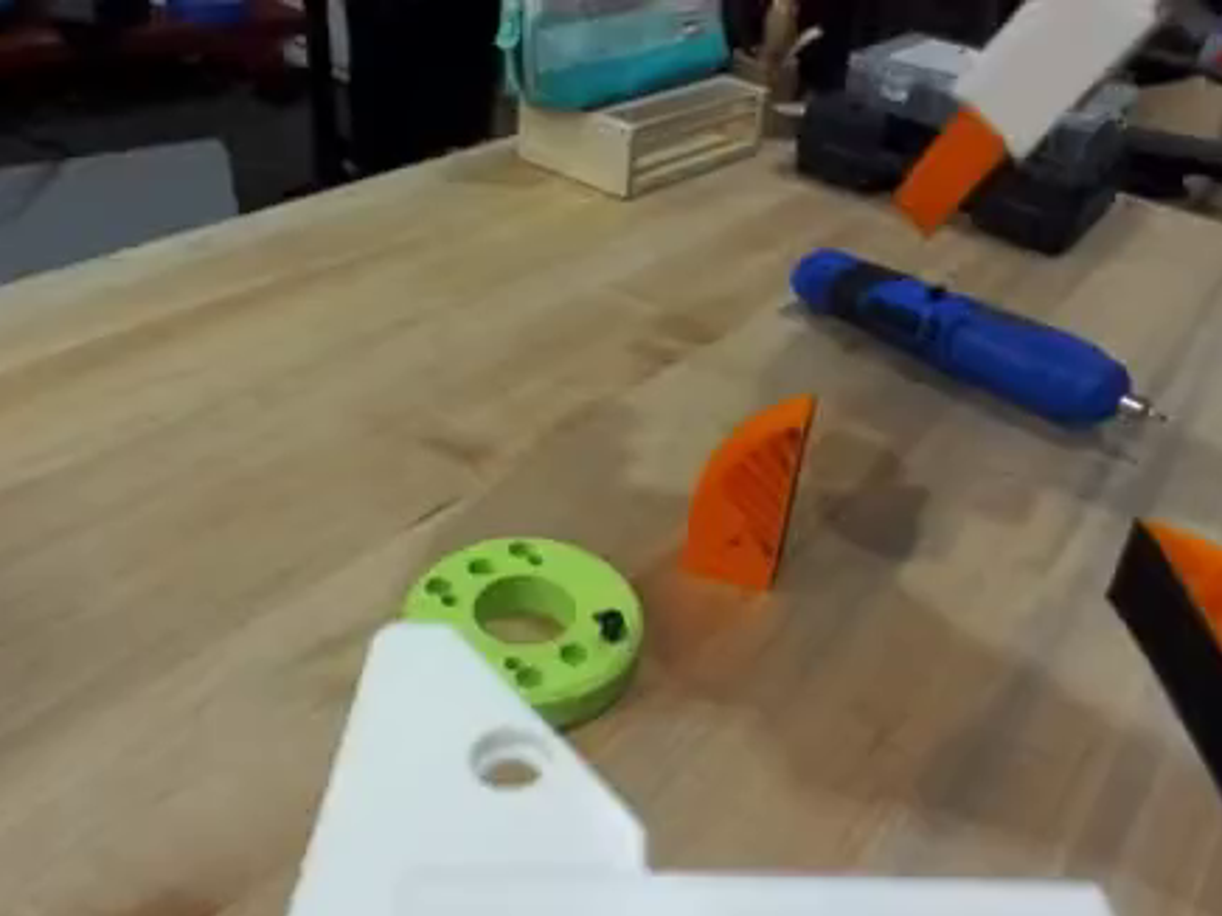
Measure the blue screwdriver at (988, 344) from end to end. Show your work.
Physical size ≈ 22.8 cm
Edge pixels: (802, 261), (1158, 421)
Apparent size = √((1158 - 802)² + (421 - 261)²) = 390 px
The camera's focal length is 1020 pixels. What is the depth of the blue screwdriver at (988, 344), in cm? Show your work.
Depth = focal length × physical size / apparent size = 1020 × 22.8 / 390 = 59.6 cm
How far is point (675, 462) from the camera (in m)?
0.505
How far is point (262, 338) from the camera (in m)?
0.557
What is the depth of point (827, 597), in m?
0.438
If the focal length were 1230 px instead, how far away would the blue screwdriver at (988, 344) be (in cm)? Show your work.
Depth = focal length × physical size / apparent size = 1230 × 22.8 / 390 = 71.9 cm
